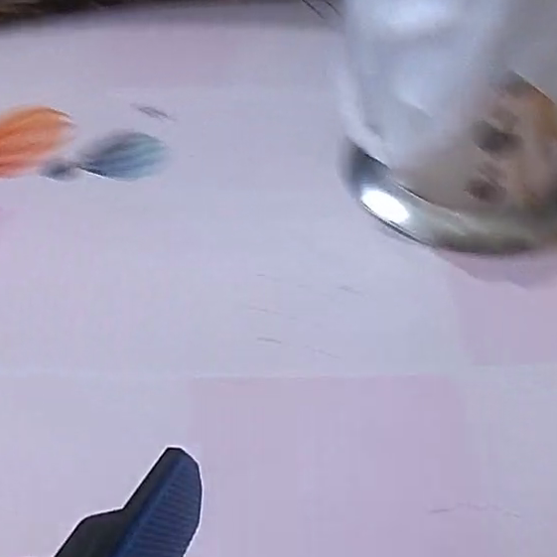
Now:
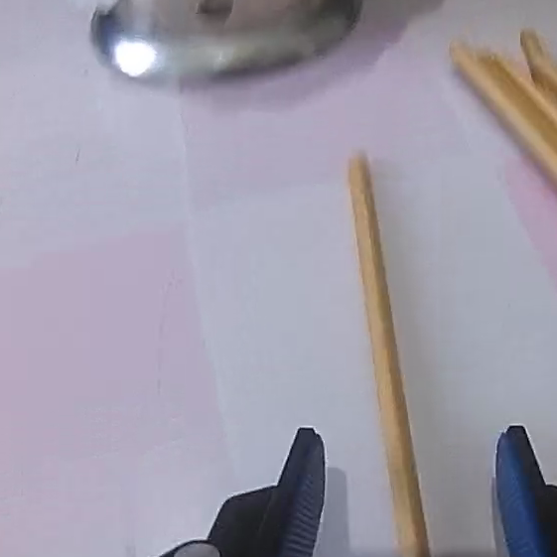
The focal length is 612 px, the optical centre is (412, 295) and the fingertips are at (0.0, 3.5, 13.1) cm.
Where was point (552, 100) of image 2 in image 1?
out of view
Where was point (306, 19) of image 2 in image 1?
[544, 211]
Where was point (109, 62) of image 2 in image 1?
[362, 204]
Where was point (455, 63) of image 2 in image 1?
out of view
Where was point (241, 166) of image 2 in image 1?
[498, 333]
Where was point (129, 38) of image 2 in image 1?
[384, 188]
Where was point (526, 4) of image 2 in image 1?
out of view
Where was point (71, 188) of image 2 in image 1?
[347, 319]
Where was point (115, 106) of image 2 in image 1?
[381, 253]
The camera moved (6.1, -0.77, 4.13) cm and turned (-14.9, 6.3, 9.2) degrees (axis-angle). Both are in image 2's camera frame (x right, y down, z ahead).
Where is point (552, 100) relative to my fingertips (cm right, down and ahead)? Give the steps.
Match in image 1: out of view, so can't triangulate
Depth by eye: about 21.9 cm
Right of the camera: about 5.3 cm
Down from the camera: about -7.4 cm
Offset = (right, down, depth) - fingertips = (5.3, -7.4, 21.9) - (0.0, 3.5, 13.1) = (5.3, -10.9, 8.8) cm
If I closed now, would that point be between the fingertips? no
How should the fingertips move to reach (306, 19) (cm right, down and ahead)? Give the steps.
Match in image 1: (544, 211)
Lens distortion: too large to triangulate
Depth by eye: about 22.1 cm
Right of the camera: about -4.2 cm
Down from the camera: about -10.9 cm
Offset = (right, down, depth) - fingertips = (-4.2, -10.9, 22.1) - (0.0, 3.5, 13.1) = (-4.2, -14.4, 9.0) cm
If I closed now, would that point be between the fingertips? no
